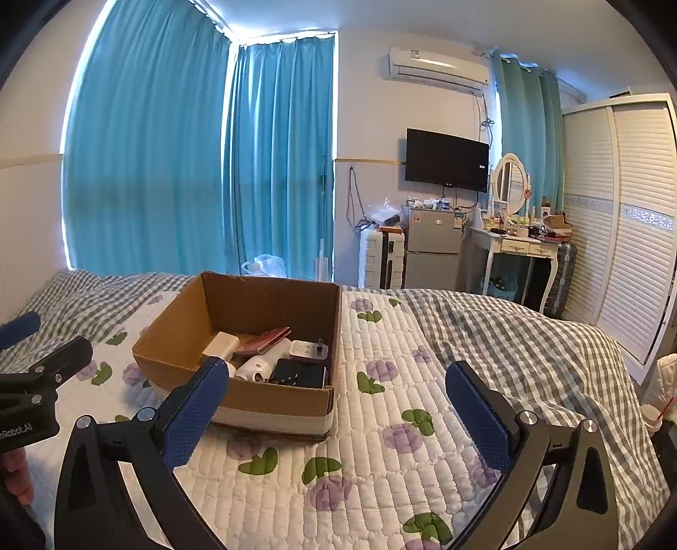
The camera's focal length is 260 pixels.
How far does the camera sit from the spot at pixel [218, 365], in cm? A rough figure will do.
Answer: Roughly 9 cm
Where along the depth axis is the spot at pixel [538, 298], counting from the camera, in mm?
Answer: Roughly 1806 mm
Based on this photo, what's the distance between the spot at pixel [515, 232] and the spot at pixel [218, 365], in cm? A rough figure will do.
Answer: Roughly 215 cm
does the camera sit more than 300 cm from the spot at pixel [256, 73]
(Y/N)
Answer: N
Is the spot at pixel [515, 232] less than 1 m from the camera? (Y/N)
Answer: N
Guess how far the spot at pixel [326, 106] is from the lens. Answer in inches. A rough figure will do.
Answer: Roughly 72 in
